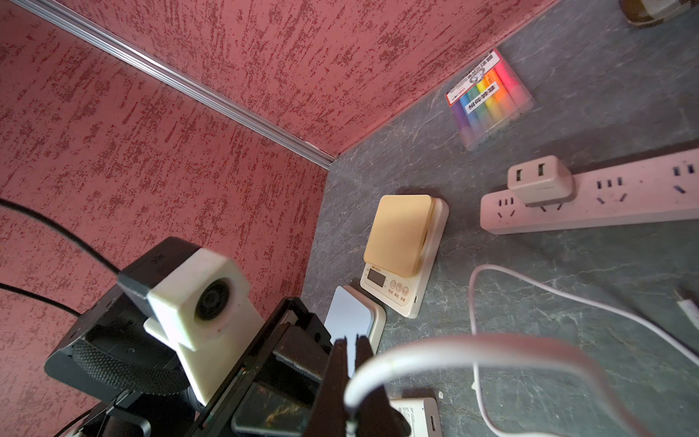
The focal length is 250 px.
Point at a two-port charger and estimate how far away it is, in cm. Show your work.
Position in the image: (536, 181)
Endpoints: (534, 160), (547, 204)
Size in the image = sqrt((547 - 534)^2 + (204 - 160)^2) = 46 px
Actual size ≈ 4.5 cm
Distance = focal length * actual size / size in the image = 250 * 4.5 / 46 = 24.5 cm
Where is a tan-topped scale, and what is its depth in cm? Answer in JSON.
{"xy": [401, 235], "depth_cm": 40.0}
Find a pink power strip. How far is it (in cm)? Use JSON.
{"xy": [605, 200], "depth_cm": 21.5}
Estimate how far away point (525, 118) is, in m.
0.327
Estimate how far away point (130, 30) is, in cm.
55.3
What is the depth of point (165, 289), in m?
0.102
